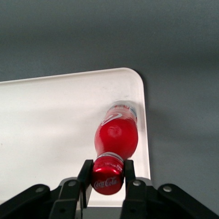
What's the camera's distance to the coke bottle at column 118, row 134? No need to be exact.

Estimated at 0.18 meters.

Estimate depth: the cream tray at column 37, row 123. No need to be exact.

Estimated at 0.36 meters.

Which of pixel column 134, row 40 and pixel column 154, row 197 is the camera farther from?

Pixel column 134, row 40, I'd say.

